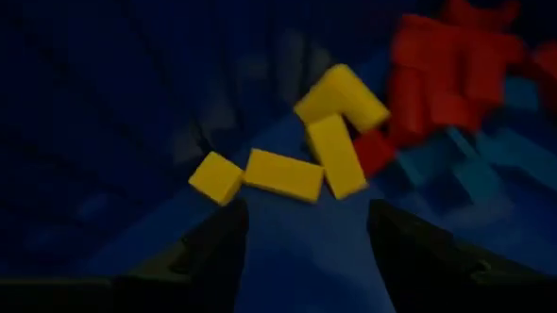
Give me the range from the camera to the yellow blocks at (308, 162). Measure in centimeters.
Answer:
26.8
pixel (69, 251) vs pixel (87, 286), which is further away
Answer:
pixel (69, 251)
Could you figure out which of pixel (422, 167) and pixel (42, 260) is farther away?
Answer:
pixel (422, 167)
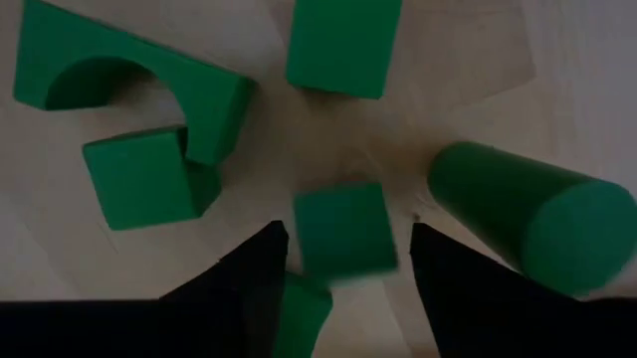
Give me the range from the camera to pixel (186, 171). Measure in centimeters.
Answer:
10.2
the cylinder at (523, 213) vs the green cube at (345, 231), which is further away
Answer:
green cube
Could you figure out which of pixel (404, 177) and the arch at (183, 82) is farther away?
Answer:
pixel (404, 177)
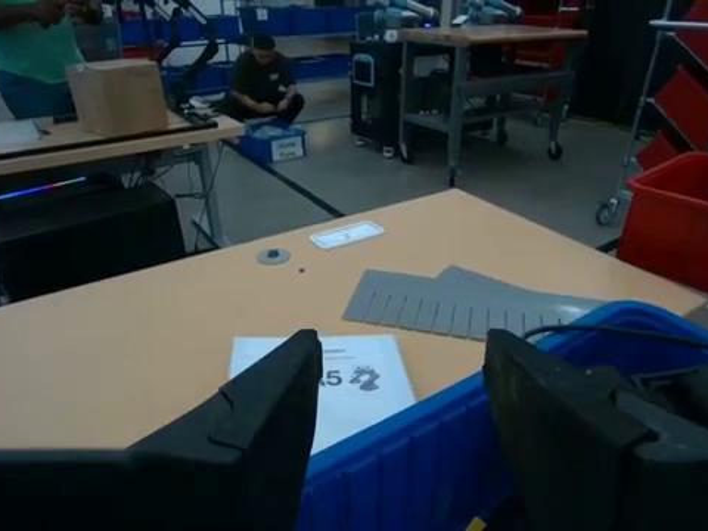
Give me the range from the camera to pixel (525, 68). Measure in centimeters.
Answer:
372.8
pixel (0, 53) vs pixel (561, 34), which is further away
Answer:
pixel (561, 34)
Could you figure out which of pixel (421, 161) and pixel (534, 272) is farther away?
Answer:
pixel (421, 161)
